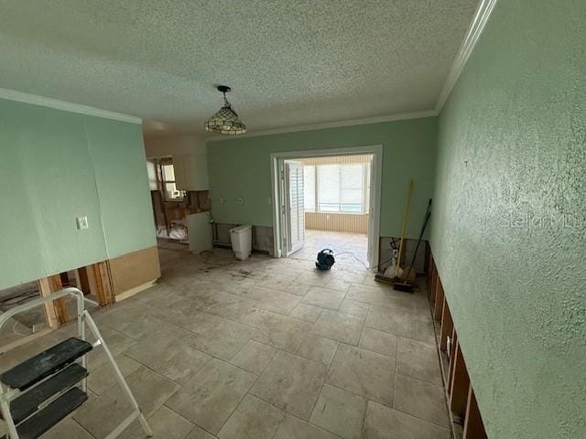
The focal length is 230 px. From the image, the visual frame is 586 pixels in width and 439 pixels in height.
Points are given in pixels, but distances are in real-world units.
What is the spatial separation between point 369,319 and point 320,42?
2.64m

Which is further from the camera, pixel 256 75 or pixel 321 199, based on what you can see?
pixel 321 199

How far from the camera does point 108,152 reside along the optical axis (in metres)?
2.97

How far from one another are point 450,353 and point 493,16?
2177 millimetres

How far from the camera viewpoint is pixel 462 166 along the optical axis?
1.64 m

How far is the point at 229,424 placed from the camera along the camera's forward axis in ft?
5.04

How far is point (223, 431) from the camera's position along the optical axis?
150 cm

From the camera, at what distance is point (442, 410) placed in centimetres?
159

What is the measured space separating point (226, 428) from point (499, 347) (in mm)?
1628

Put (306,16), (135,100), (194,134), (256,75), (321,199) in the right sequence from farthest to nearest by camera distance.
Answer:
(321,199)
(194,134)
(135,100)
(256,75)
(306,16)

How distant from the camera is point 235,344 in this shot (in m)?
2.28

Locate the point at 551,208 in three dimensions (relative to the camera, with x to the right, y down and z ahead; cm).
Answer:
(69, -3, 62)

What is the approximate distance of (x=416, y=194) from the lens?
3.48 m

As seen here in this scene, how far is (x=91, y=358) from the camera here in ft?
7.05

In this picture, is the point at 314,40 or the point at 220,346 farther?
the point at 220,346

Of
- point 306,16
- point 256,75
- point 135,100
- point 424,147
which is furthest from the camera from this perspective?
point 424,147

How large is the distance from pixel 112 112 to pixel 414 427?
171 inches

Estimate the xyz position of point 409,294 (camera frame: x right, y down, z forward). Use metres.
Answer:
(1.58, 1.02, 3.15)

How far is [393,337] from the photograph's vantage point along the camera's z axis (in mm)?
2318

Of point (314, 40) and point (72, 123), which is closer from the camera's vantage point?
point (314, 40)

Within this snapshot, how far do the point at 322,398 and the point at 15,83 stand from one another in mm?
3692

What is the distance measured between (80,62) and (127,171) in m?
1.66

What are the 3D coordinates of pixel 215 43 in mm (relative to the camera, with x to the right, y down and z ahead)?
(-510, -1161, 1528)
